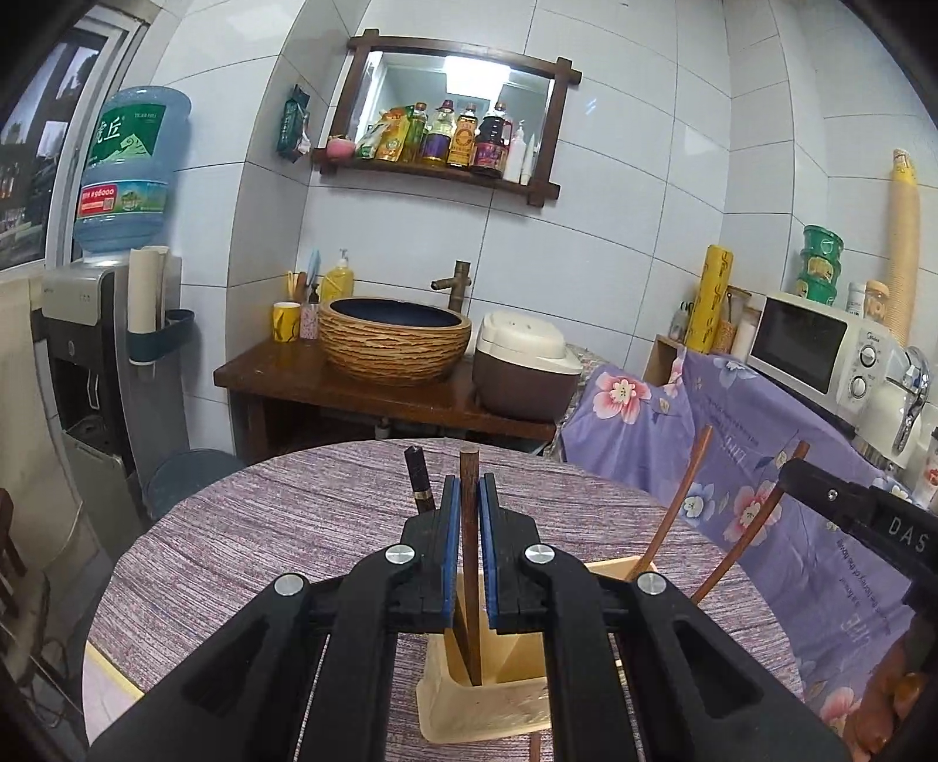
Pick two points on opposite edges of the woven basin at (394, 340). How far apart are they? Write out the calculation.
True size ≈ 34.4 cm
Edges: (317, 334), (465, 351)
Size in the image = √((465 − 317)² + (351 − 334)²) = 149 px
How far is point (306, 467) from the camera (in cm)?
45.6
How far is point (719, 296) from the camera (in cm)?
91.5
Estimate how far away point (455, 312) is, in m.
0.983
